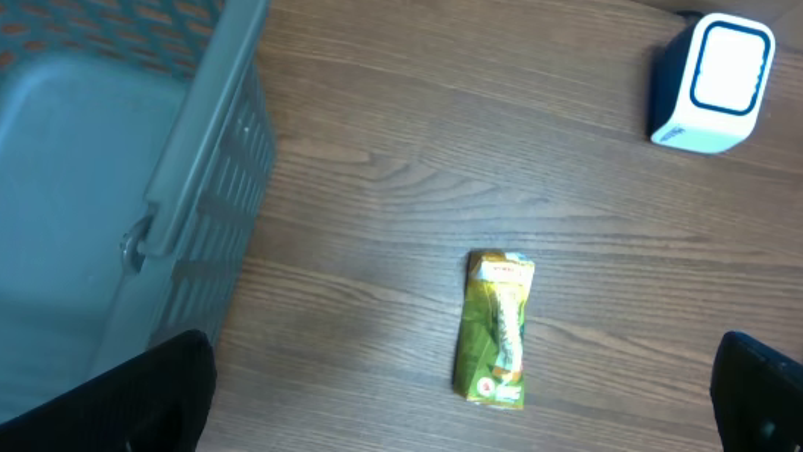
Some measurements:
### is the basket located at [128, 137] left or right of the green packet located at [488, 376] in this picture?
left

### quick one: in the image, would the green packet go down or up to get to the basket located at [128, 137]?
up

